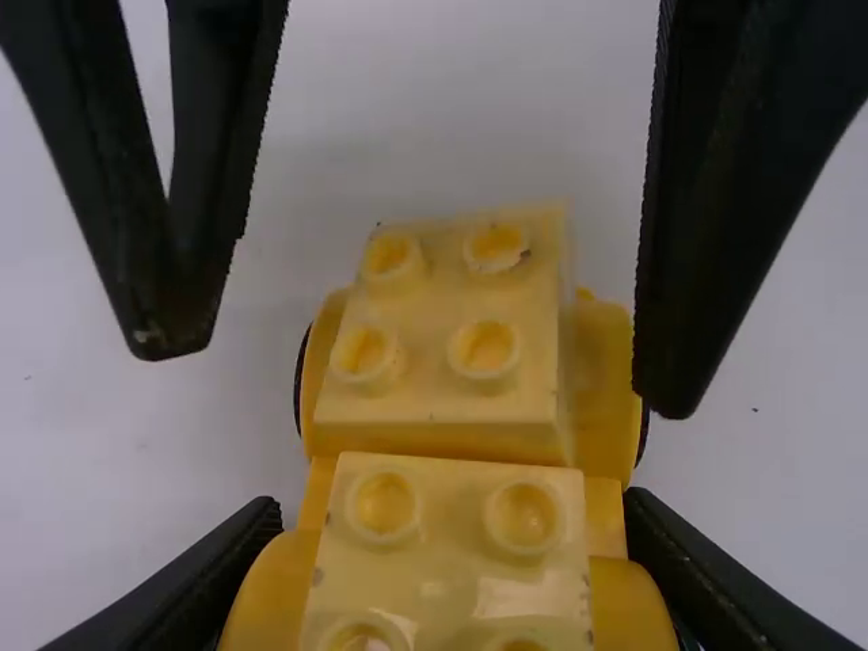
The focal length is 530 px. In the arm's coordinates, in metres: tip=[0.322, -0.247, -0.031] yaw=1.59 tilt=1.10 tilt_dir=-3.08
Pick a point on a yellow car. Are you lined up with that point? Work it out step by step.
Yellow car: at (448, 544)
Spot straight below the gripper: (448, 522)
Offset right in the picture ~ 0.003 m
Offset up in the picture ~ -0.012 m
Picture right, in the arm's axes = (cos(yaw), sin(yaw)) = (cos(1.59), sin(1.59)) = (-0.019, 1.000)
Picture up, in the arm's axes = (-sin(yaw), cos(yaw)) = (-1.000, -0.019)
Move = offset right * picture right + offset up * picture up = 0.003 * (-0.019, 1.000) + (-0.012) * (-1.000, -0.019) = (0.012, 0.003) m
Goal = tip + move = (0.322, -0.247) + (0.012, 0.003) = (0.334, -0.244) m
Length of the move = sqrt(0.012**2 + 0.003**2) = 0.012 m
Lined up (within 0.02 m)? 0.012 < 0.02, so yes
